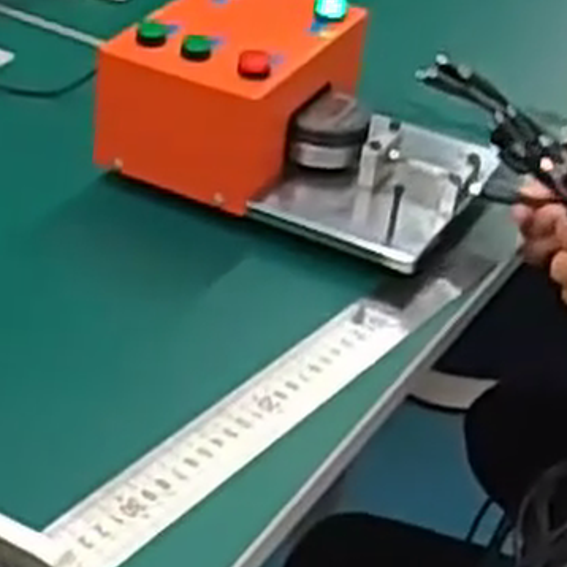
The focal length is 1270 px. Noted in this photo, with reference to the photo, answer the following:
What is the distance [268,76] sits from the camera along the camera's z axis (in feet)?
2.432

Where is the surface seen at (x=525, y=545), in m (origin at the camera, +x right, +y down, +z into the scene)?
(0.151, 0.165, 0.805)

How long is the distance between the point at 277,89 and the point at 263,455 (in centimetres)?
23.7

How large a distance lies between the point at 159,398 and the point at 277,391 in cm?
8.7

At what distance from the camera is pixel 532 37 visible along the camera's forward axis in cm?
116.3

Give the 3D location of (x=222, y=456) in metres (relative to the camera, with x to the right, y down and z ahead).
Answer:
(-0.029, 0.082, 0.596)

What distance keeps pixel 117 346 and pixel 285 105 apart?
171 millimetres

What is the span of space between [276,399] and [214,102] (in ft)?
0.643

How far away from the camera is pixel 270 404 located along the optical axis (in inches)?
24.91

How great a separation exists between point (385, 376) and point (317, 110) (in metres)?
0.206

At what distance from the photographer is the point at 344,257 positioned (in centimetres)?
74.1

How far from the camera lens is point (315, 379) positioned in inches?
25.83

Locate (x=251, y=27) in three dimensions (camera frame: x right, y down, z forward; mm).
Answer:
(-20, -150, 768)

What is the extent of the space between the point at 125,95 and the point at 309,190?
12.7cm

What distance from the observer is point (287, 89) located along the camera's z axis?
2.463 ft

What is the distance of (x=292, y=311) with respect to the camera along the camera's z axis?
0.724 meters

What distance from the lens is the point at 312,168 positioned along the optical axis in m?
0.796

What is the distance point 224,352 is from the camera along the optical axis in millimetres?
711
